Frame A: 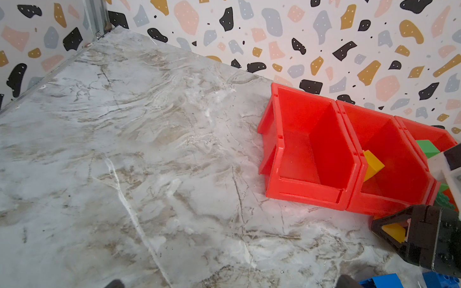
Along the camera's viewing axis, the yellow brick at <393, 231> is 11.9 in out.
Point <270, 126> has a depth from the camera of 13.8 in.
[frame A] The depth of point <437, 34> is 18.2 in.
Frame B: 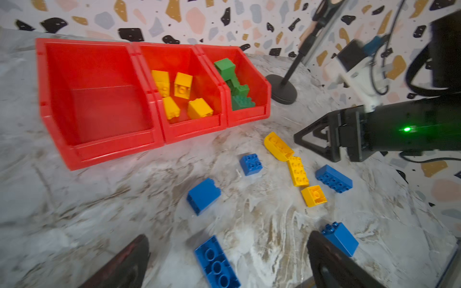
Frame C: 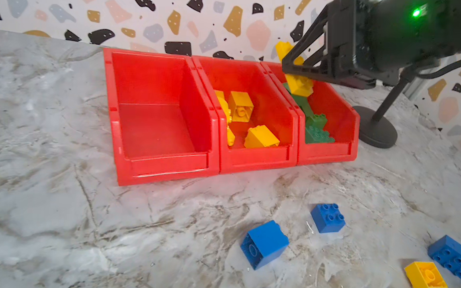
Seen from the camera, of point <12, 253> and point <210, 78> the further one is point <210, 78>.
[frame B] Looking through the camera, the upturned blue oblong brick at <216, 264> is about 8.1 in away.
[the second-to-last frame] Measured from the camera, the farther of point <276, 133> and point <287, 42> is point <287, 42>.
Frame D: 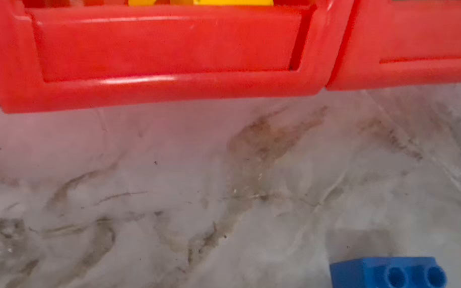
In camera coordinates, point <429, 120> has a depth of 8.1 in.
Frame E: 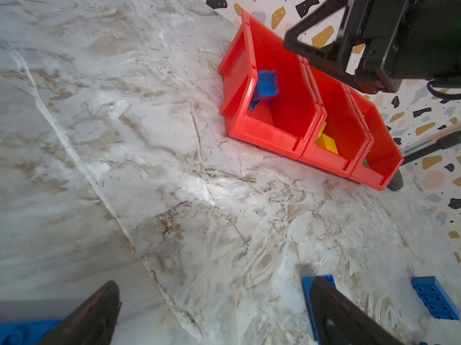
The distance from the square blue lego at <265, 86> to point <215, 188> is 7.2 in.
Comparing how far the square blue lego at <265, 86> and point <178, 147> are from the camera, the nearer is point <178, 147>.
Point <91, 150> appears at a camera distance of 6.7 in.
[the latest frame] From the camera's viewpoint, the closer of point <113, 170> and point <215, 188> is point <113, 170>.
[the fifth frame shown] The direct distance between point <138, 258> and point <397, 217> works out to 22.2 in.
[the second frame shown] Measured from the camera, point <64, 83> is 10.5 in away.
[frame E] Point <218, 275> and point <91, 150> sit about 6.5 in from each other.
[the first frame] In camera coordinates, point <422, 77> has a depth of 20.3 in.
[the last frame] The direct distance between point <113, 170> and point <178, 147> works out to 3.0 in.
